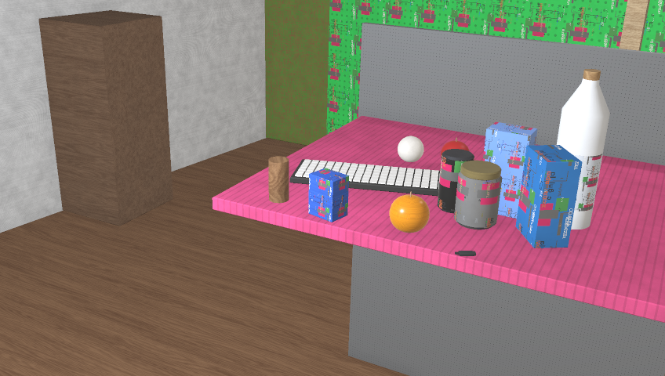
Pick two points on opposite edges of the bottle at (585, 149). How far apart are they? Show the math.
Physical size ≈ 8.5 cm
Opposite edges: (556, 144), (602, 152)
Size in pixels = √((602 − 556)² + (152 − 144)²) = 47 px
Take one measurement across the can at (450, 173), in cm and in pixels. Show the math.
Physical size ≈ 12.8 cm
Opposite edges: (439, 206), (460, 148)
Size in pixels = √((460 − 439)² + (206 − 148)²) = 62 px
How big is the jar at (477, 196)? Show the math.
Physical size ≈ 13.6 cm
Opposite edges: (474, 229), (481, 160)
Size in pixels = √((481 − 474)² + (229 − 160)²) = 69 px
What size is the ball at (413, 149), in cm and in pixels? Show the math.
Physical size ≈ 6.3 cm
Opposite edges: (397, 149), (423, 149)
Size in pixels = 423 − 397 = 26 px
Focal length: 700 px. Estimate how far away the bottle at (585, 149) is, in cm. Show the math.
Distance = focal length × physical size / size in pixels = 700 × 8.5 / 47 = 126.6 cm
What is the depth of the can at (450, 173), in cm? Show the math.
Distance = focal length × physical size / size in pixels = 700 × 12.8 / 62 = 144.5 cm
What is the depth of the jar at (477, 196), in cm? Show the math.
Distance = focal length × physical size / size in pixels = 700 × 13.6 / 69 = 138.0 cm
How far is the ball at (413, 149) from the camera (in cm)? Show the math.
Distance = focal length × physical size / size in pixels = 700 × 6.3 / 26 = 169.6 cm
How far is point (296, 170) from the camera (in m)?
1.633
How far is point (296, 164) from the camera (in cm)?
170.9
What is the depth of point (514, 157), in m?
1.404
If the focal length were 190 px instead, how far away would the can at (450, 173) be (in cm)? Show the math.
Distance = focal length × physical size / size in pixels = 190 × 12.8 / 62 = 39.2 cm
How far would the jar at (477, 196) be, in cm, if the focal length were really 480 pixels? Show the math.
Distance = focal length × physical size / size in pixels = 480 × 13.6 / 69 = 94.6 cm
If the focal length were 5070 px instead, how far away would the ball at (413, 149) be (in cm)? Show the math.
Distance = focal length × physical size / size in pixels = 5070 × 6.3 / 26 = 1228.5 cm
